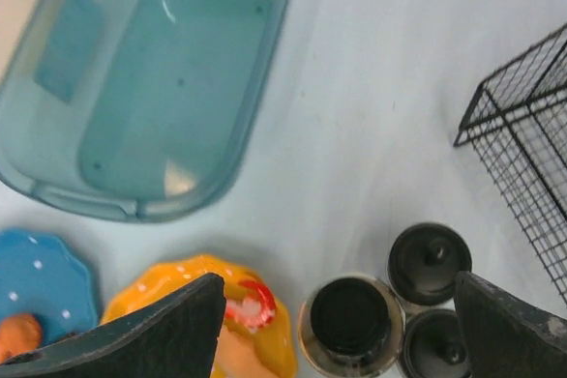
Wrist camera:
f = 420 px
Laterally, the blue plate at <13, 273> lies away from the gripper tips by 33.6cm left.
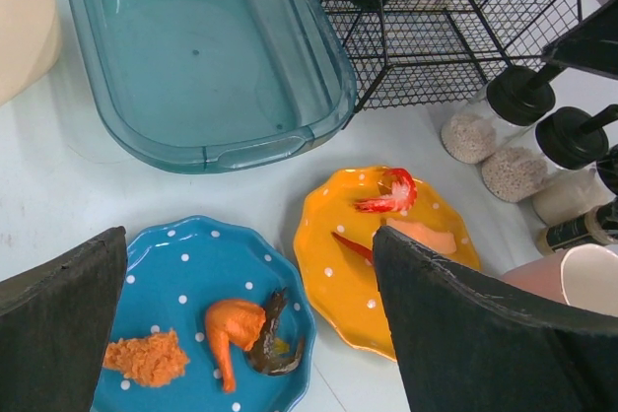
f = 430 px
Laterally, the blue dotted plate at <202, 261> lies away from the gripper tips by 4.5cm left.
